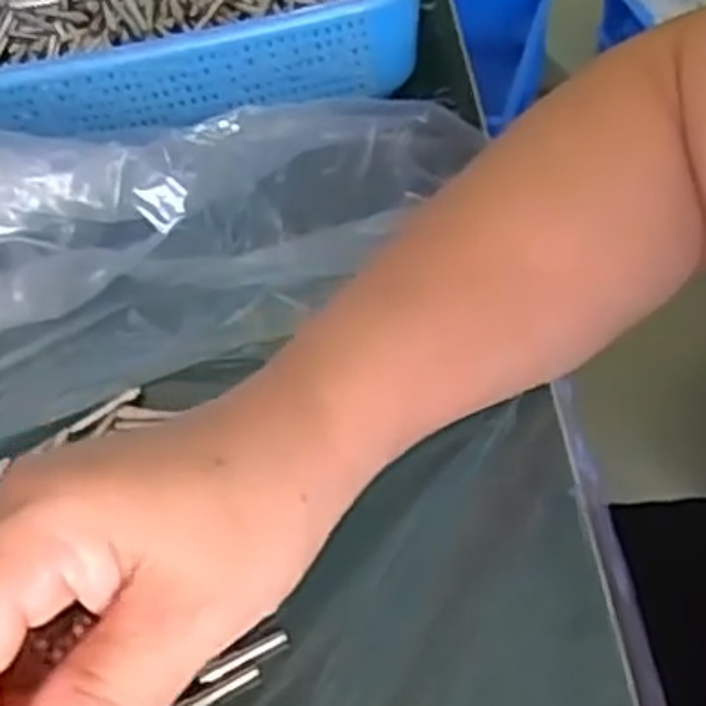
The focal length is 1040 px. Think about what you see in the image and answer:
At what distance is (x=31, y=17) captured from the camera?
47.2cm

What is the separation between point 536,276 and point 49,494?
17.2 cm

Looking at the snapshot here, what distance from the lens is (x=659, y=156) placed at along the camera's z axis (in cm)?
36.2

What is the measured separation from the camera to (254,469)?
256 millimetres

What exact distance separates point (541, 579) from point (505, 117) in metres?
1.129

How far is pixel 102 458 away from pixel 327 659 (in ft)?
0.369

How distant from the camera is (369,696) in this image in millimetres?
316

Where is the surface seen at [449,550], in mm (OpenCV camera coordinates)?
(30, 62, 338)

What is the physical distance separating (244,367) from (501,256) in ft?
0.353

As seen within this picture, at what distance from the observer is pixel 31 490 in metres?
0.239

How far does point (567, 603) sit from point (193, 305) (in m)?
0.170

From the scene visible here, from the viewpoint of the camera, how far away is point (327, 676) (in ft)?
1.051

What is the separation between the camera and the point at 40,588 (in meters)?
0.238

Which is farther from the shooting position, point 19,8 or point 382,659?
point 19,8

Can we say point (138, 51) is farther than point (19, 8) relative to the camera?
No

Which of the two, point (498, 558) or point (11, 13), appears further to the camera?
point (11, 13)

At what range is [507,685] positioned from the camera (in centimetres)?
31.6

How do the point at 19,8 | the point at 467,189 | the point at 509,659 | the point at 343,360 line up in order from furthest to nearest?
the point at 19,8
the point at 467,189
the point at 509,659
the point at 343,360

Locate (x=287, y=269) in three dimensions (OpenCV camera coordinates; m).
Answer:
(-0.025, -0.033, 0.401)

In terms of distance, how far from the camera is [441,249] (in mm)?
340

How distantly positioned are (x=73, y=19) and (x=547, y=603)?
1.077 feet

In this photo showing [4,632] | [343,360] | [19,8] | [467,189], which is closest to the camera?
[4,632]

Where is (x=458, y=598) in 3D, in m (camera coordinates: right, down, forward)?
(0.032, 0.075, 0.330)
